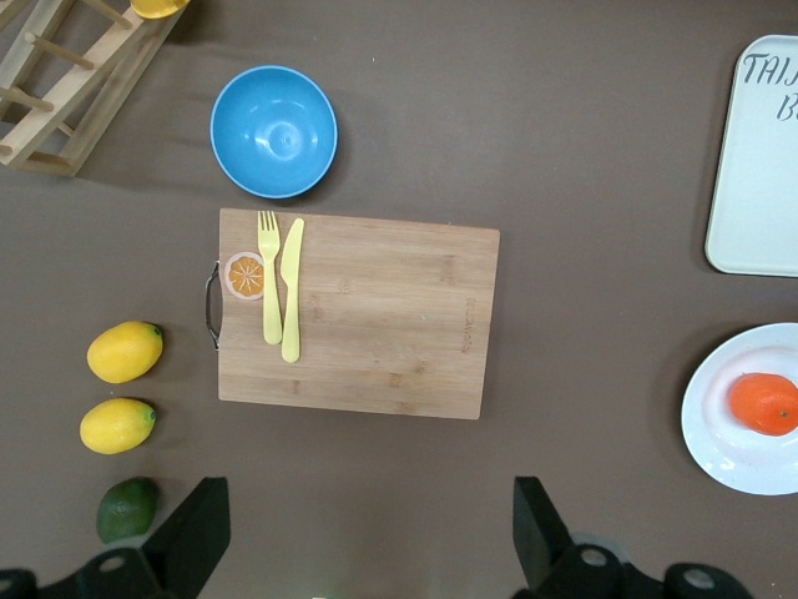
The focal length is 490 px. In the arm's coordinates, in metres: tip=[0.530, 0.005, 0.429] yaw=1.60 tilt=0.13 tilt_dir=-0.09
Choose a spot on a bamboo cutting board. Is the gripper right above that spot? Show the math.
Bamboo cutting board: pixel (397, 293)
Going straight down, the gripper lands at: (399, 281)
Error right in the picture ≈ -0.002 m
Error up in the picture ≈ -0.015 m
Picture right, in the arm's axes = (cos(yaw), sin(yaw)) = (cos(1.60), sin(1.60)) = (-0.029, 1.000)
Picture up, in the arm's axes = (-sin(yaw), cos(yaw)) = (-1.000, -0.029)
Move = error right × picture right + error up × picture up = -0.002 × (-0.029, 1.000) + (-0.015) × (-1.000, -0.029) = (0.015, -0.002) m
New position = tip + move = (0.530, 0.005) + (0.015, -0.002) = (0.545, 0.003) m
Distance to move = √(0.015² + (-0.002)²) = 0.015 m
Lined up (within 0.02 m)? 0.015 < 0.02, so yes
